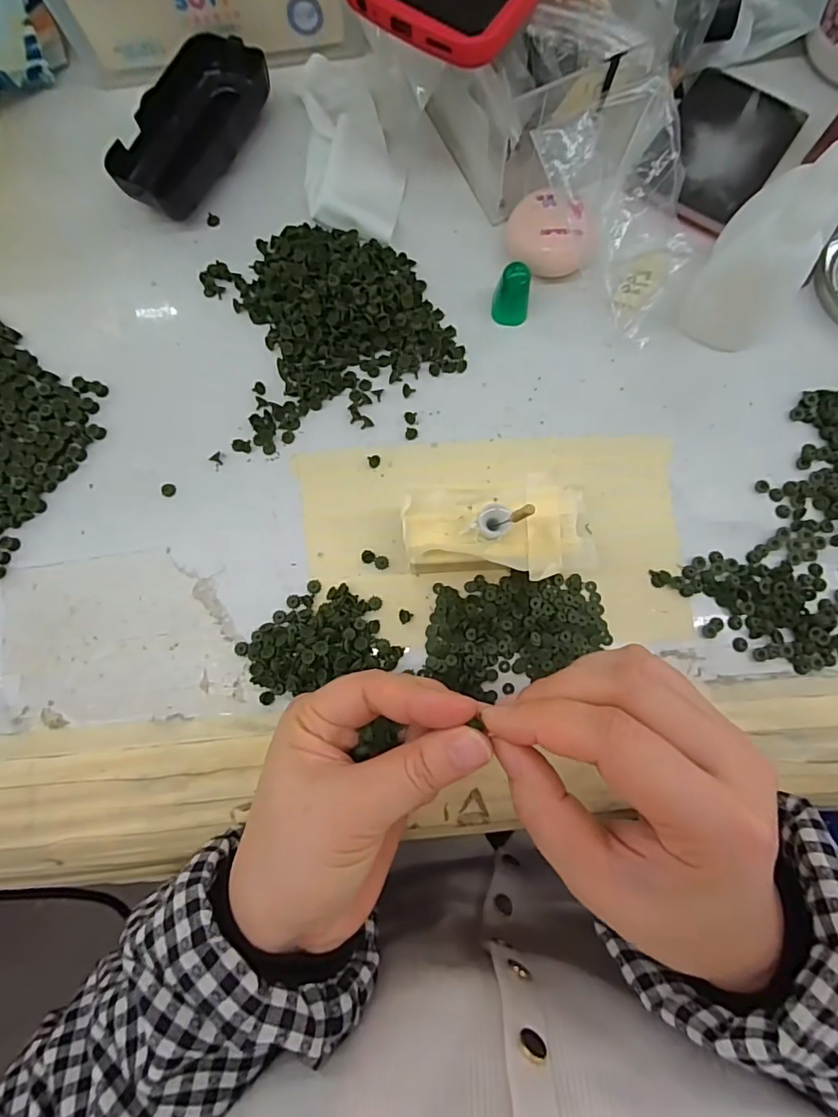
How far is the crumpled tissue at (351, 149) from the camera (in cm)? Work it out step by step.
Edge pixels: (350, 64), (362, 236)
Real size ≈ 10.2 cm
Size in pixels = sqrt((362 - 350)^2 + (236 - 64)^2) = 172 px
Focal length ≈ 510 px
Depth = focal length * real size / size in pixels = 510 * 10.2 / 172 = 30.2 cm
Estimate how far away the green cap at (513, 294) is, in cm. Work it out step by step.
Edge pixels: (514, 261), (507, 326)
Real size ≈ 3.6 cm
Size in pixels = sqrt((514 - 507)^2 + (326 - 261)^2) = 65 px
Depth = focal length * real size / size in pixels = 510 * 3.6 / 65 = 28.2 cm
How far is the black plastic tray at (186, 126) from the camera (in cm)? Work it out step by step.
Edge pixels: (241, 39), (137, 200)
Real size ≈ 11.3 cm
Size in pixels = sqrt((241 - 137)^2 + (200 - 39)^2) = 192 px
Depth = focal length * real size / size in pixels = 510 * 11.3 / 192 = 30.0 cm
